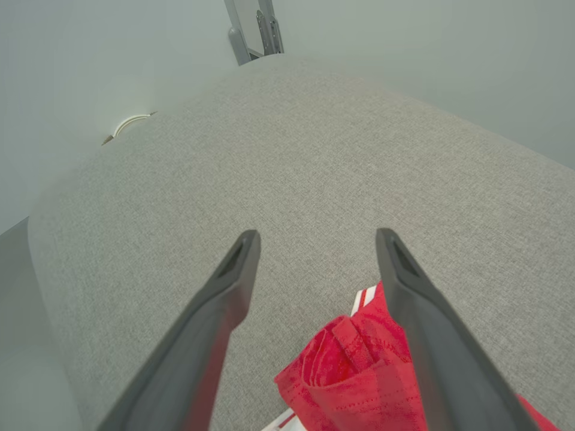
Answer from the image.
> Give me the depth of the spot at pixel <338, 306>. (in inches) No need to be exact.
About 9 inches.
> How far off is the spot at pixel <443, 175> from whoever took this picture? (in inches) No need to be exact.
About 11 inches.
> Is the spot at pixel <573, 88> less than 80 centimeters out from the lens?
Yes.
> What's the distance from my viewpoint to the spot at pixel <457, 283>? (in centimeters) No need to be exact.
About 22 centimeters.
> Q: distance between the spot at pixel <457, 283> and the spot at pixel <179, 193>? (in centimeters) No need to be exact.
About 29 centimeters.
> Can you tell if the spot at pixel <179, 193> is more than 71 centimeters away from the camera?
No.
